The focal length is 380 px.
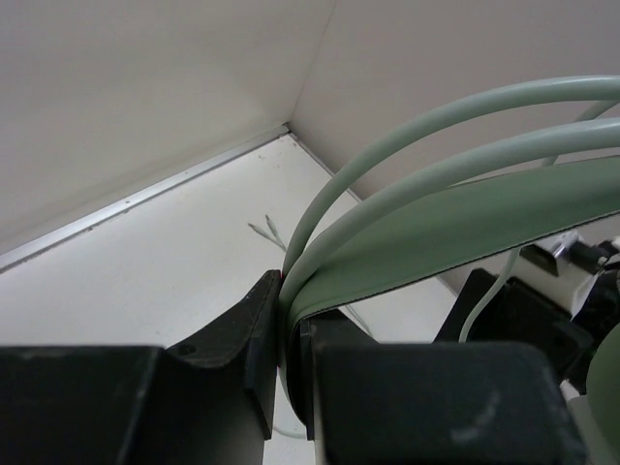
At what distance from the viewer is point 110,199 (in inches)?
26.06

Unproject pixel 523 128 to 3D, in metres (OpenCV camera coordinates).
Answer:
(0.358, -0.186, 0.637)

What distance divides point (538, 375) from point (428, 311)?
2.568 feet

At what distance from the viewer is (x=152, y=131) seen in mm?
617

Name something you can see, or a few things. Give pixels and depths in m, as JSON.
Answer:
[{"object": "headband", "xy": [436, 228], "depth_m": 0.099}]

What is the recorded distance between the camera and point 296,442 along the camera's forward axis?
1.840 feet

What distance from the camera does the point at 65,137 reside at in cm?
50.1

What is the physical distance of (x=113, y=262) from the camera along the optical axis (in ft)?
1.983

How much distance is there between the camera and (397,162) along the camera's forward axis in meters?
0.830

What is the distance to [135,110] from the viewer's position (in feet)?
1.822

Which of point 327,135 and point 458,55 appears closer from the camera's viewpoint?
point 458,55

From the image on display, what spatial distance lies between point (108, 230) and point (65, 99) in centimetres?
23.5

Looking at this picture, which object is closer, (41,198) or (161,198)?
(41,198)

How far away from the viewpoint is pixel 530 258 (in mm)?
282

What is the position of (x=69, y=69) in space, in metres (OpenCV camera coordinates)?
(-0.281, -0.195, 0.433)

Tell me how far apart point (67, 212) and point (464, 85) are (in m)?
0.707

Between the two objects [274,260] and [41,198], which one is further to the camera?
[274,260]

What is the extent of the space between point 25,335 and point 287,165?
56.0cm
